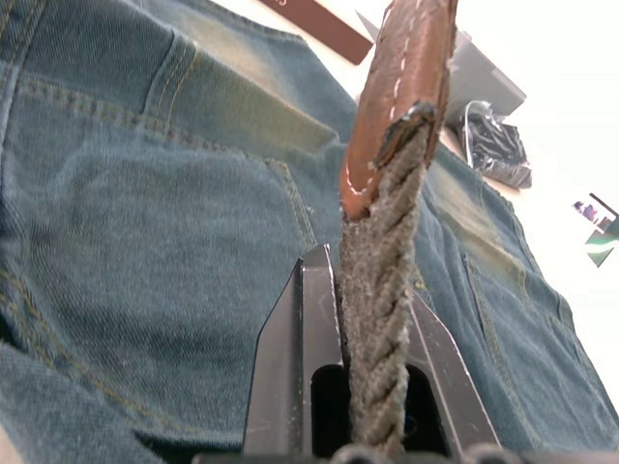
The spot at pixel [181, 424] — depth in centimeters? No need to be exact.
12
Not the pixel distance, the real one: how far is the spot at pixel [106, 396] from the spot at pixel [102, 166] in centimeters? No need to be exact.
9
Find the depth of the spot at pixel [106, 396]. Answer in centimeters. No need to be exact.
11
